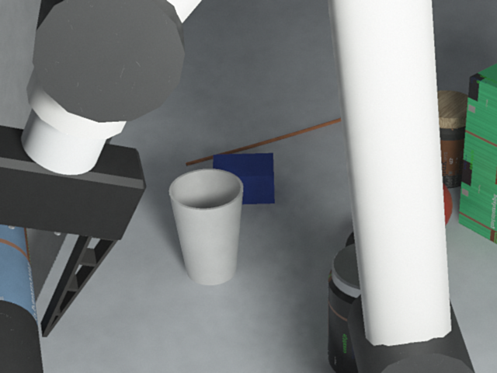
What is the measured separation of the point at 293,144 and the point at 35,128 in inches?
33.56

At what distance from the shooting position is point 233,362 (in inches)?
49.44

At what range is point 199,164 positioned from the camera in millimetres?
1586

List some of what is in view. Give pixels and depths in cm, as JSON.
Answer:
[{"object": "cup", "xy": [208, 226], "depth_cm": 130.9}]

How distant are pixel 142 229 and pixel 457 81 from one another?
1.856ft

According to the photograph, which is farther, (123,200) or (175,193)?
(175,193)

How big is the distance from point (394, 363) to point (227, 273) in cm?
46.4

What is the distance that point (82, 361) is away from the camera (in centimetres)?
126.5

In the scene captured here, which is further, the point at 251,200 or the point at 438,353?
the point at 251,200

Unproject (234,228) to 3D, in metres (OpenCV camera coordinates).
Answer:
(-0.016, 0.048, 1.331)

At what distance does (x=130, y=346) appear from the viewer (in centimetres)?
128.3

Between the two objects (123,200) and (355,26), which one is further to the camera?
(123,200)

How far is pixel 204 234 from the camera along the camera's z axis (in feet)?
4.32

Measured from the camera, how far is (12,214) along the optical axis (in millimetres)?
828

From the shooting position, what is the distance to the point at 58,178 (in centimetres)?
81.4

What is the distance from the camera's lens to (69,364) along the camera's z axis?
1.26m

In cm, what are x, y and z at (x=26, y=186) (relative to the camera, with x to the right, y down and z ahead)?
(-15.2, 0.0, 81.3)

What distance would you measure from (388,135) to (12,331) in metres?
0.32
